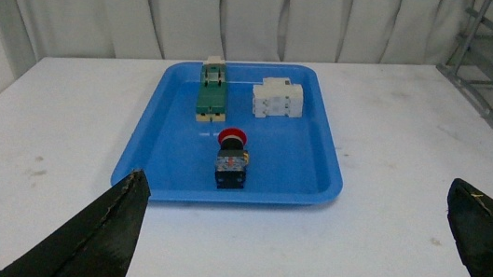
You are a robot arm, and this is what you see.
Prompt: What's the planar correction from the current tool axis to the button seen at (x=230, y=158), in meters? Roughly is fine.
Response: left by 0.04 meters; down by 0.22 meters

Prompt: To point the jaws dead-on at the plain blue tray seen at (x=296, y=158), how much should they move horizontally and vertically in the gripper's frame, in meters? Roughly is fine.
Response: right by 0.04 meters; down by 0.26 meters

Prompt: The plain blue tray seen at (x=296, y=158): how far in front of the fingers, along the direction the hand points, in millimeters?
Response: around 320 millimeters

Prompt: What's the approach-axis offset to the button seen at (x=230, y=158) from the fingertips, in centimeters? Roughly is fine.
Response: around 28 centimeters

